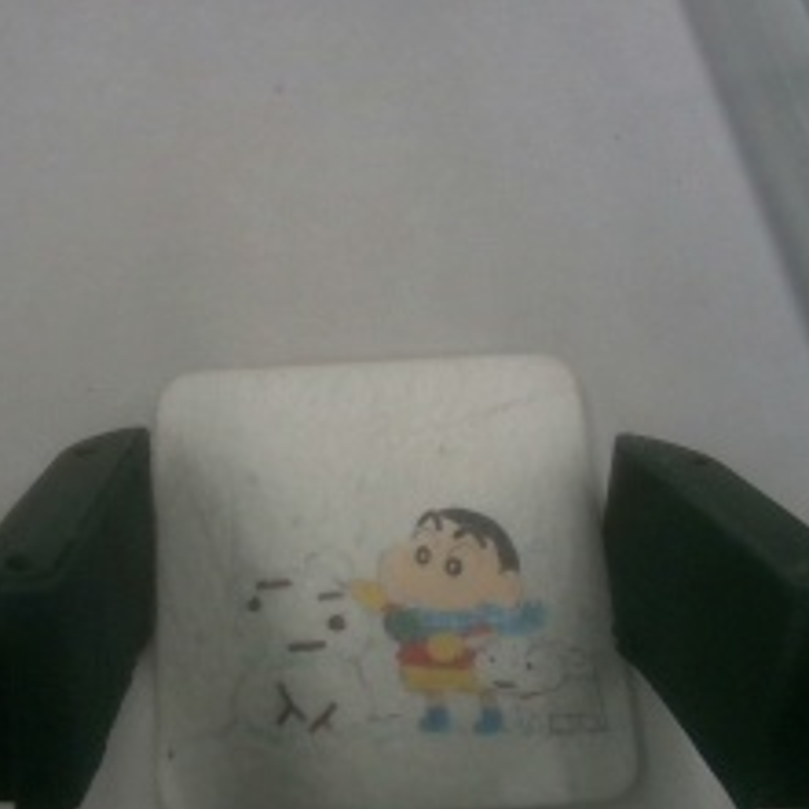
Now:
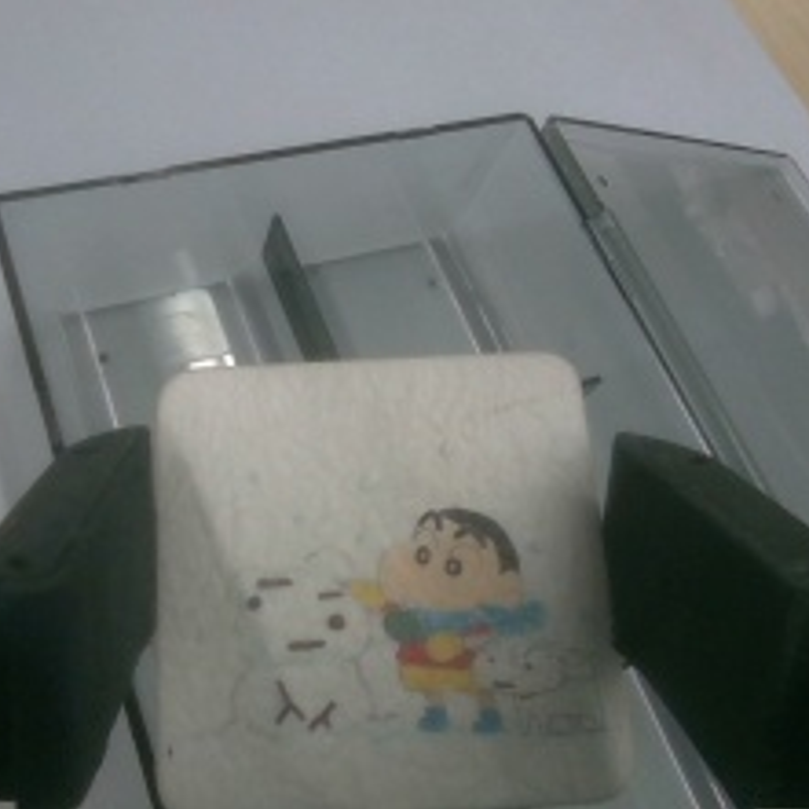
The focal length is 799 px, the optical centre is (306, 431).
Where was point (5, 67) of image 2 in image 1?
out of view
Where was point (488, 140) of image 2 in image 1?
out of view
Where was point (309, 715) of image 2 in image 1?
moved
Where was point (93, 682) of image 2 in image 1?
on the gripper
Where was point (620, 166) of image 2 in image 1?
out of view
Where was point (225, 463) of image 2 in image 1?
moved
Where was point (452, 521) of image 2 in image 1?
moved
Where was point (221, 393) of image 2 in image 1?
moved
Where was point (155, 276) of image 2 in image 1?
out of view
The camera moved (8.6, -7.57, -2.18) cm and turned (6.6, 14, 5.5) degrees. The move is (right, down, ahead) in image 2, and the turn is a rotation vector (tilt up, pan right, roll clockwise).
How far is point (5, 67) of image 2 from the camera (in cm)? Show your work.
In image 1: out of view, so can't triangulate
Depth by eye ≈ 21.7 cm
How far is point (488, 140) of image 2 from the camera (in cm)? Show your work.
In image 1: out of view, so can't triangulate
Depth by eye ≈ 18.6 cm
